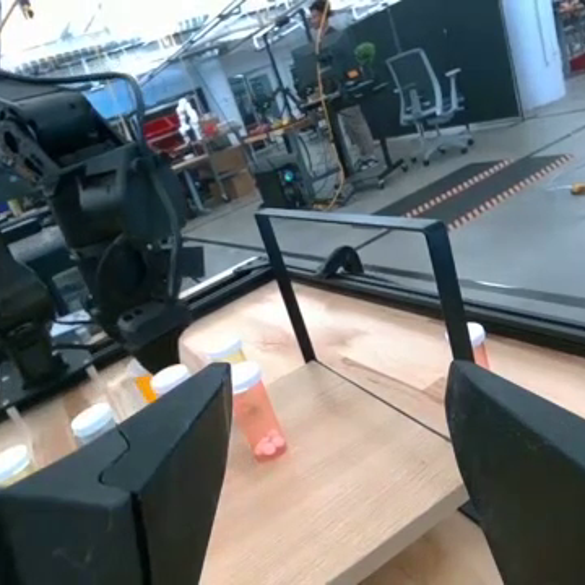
Which way, right or left in the image, would the small red-filled bottle at <255, 416> be shoved if the white cap at <10, 462> were pushed straight into it?
Right
If you reflected this image in a mirror held along its side edge, would the reflection show the small red-filled bottle at <255, 416> to the left or right of the white cap at <10, 462>?
Left
